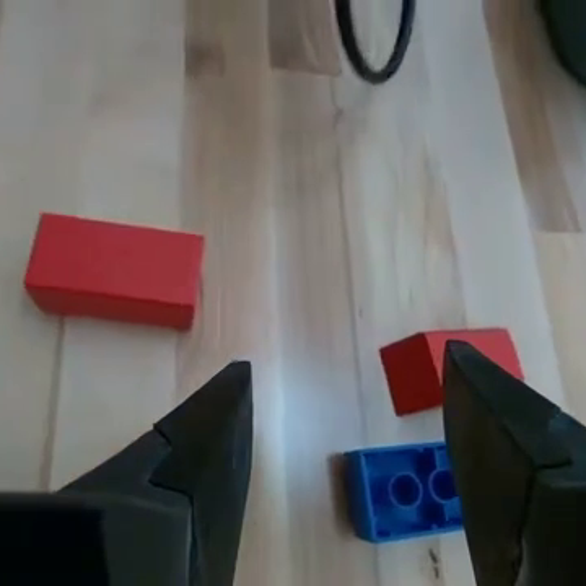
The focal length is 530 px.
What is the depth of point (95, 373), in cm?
20.5
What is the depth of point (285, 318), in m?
0.23
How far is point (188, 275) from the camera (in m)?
0.19
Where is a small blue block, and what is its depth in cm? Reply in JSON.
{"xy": [402, 498], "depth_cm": 19.2}
